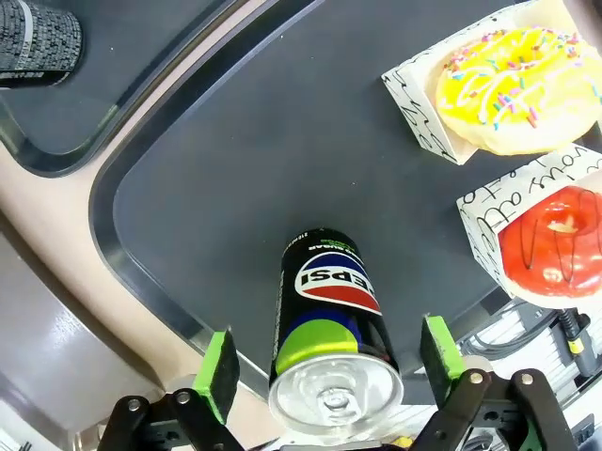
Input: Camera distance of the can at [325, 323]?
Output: Approximately 11.9 cm.
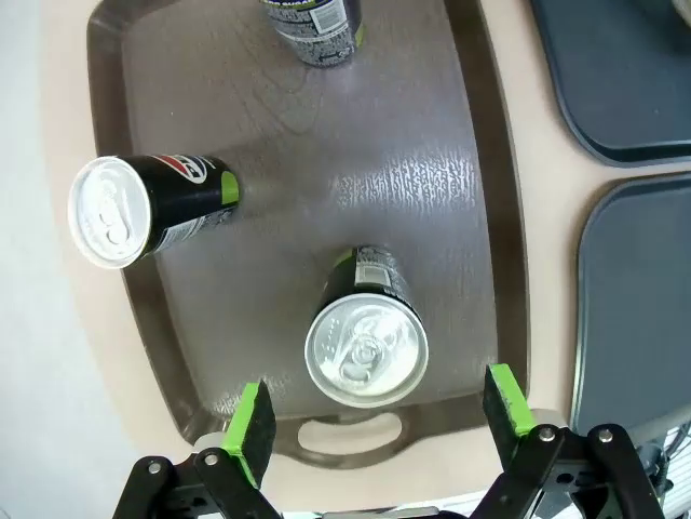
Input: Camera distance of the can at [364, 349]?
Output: Approximately 15.9 cm.
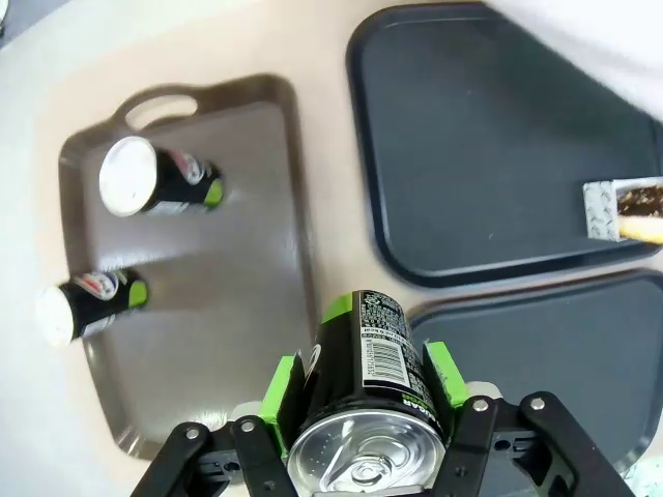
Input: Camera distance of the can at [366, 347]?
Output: Approximately 13.3 cm.
